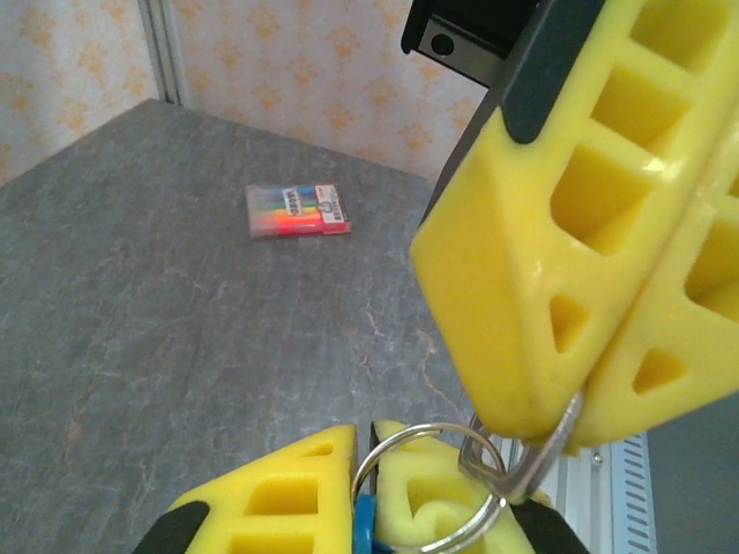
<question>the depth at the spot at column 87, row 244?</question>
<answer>The depth is 56.5 cm.</answer>
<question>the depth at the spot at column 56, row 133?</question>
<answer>The depth is 68.6 cm.</answer>
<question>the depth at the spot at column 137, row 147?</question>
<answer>The depth is 72.2 cm.</answer>
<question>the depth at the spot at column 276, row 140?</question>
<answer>The depth is 78.2 cm.</answer>
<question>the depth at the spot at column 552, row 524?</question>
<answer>The depth is 5.7 cm.</answer>
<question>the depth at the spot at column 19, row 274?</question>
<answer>The depth is 52.0 cm.</answer>
